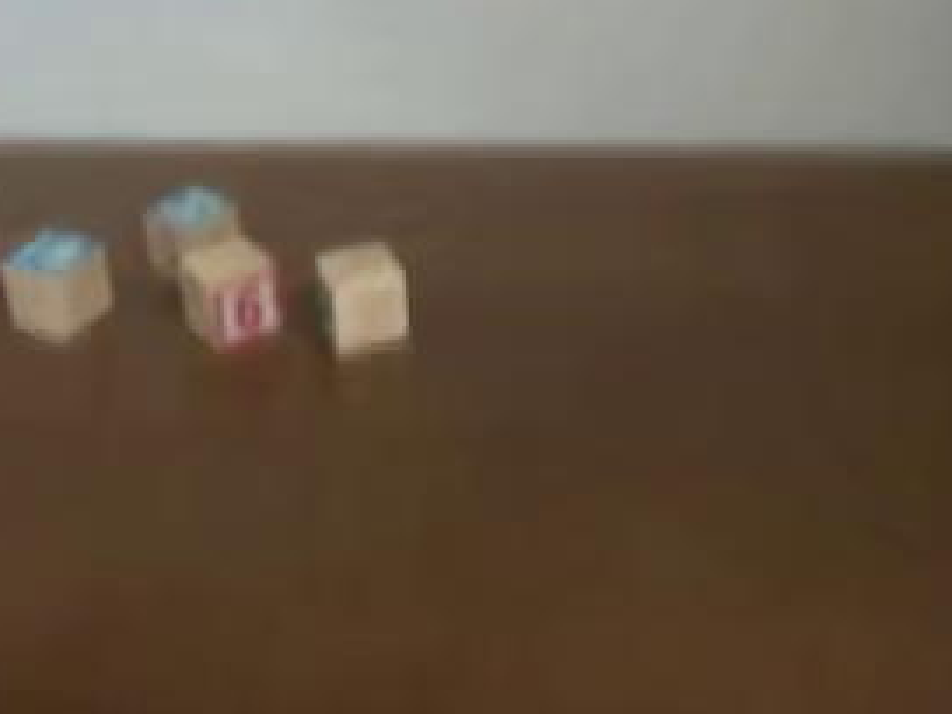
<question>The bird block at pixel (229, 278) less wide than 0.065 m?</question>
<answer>Yes.</answer>
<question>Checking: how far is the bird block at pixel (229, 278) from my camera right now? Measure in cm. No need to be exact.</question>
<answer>45</answer>
